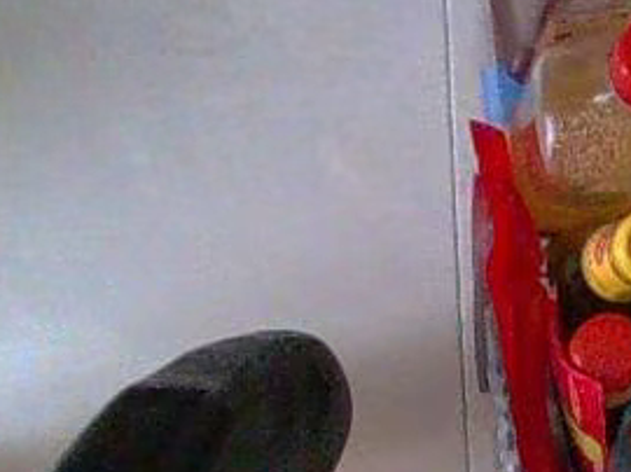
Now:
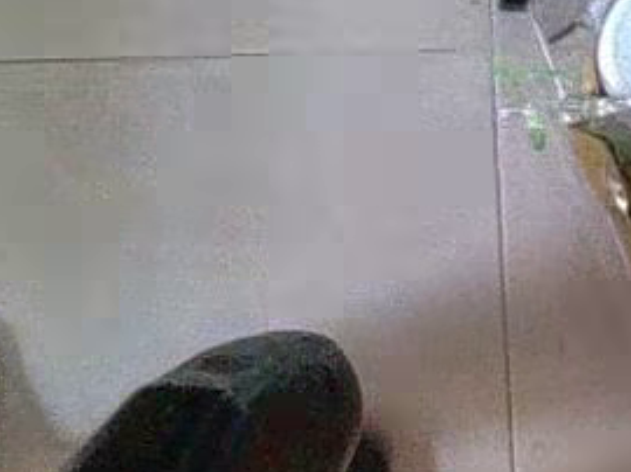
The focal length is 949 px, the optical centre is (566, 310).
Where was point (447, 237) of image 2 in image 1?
[398, 62]
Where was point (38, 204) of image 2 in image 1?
out of view
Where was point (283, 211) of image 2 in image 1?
[239, 30]
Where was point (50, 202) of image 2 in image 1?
[5, 7]
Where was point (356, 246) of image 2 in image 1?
[309, 67]
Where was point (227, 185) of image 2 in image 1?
[184, 2]
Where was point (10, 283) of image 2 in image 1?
out of view
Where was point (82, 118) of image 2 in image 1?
out of view
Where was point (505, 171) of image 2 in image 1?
[455, 4]
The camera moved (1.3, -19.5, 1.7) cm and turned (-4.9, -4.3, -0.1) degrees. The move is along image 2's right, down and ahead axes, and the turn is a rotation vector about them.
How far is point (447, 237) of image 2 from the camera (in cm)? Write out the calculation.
Same point in image 1: (398, 62)
Lens distortion: small
With the camera's turn undone = (398, 62) rotated by (4.9, 4.3, 0.1) degrees = (468, -24)
Disparity in y = -24 − 237 = -261 px
Pixels from centre = -24 − 310 = -334 px
Depth = (focal length × move down − pixels from centre × move ahead) ÷ disparity = (949 × (-19.5) − (-334) × 1.7) ÷ (-261) = (-18505.5 − (-567.8)) ÷ (-261) = -17937.7 ÷ (-261) = 68.7 cm
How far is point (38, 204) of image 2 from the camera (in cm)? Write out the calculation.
Same point in image 1: out of view, so can't triangulate
Estimated depth ≈ 64.7 cm
